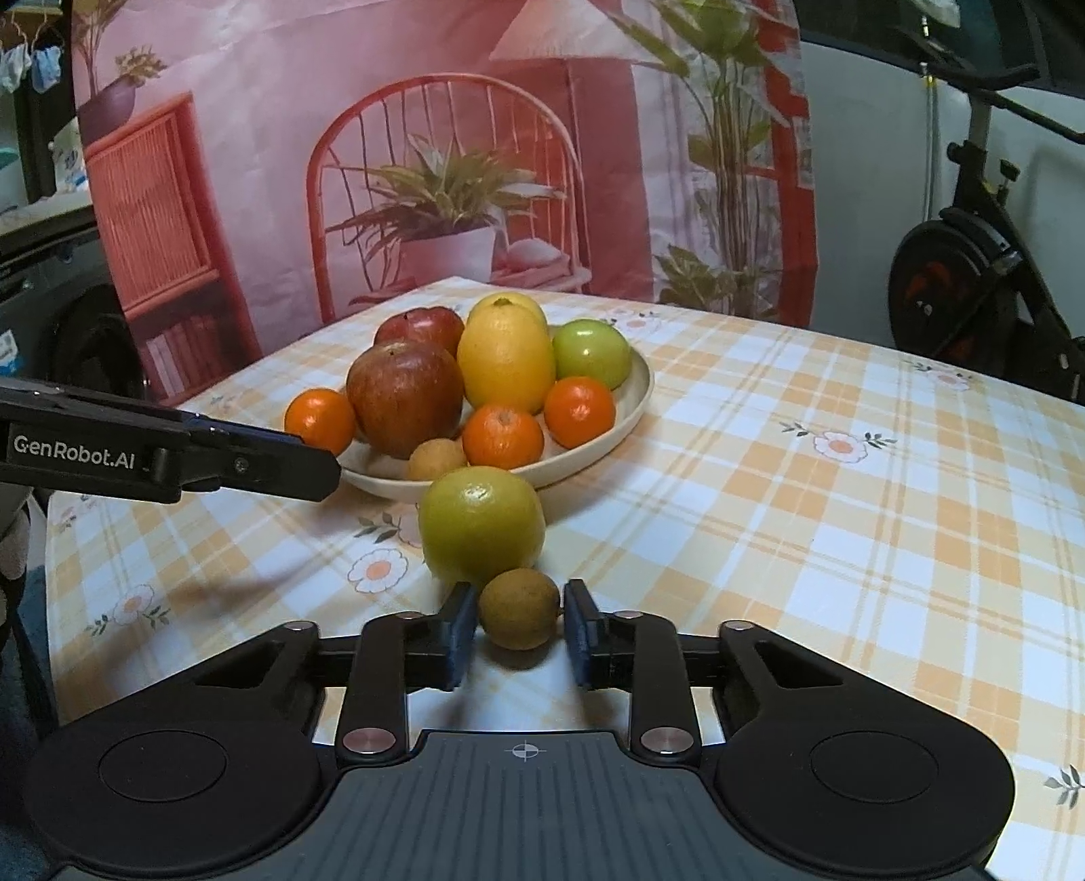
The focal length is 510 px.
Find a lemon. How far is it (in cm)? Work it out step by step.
Pixel: (506, 355)
Edge pixels: (457, 353), (553, 353)
Size in pixels = 553 − 457 = 96 px
True size ≈ 5.1 cm
Distance from the camera = focal length × true size / size in pixels = 510 × 5.1 / 96 = 27.1 cm
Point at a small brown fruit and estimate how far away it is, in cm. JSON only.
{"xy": [521, 608], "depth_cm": 14.1}
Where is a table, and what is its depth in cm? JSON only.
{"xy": [847, 543], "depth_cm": 17.6}
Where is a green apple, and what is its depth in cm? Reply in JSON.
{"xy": [591, 352], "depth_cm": 27.8}
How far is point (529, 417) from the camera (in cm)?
23.6
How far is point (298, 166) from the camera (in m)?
0.564
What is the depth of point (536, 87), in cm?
58.1
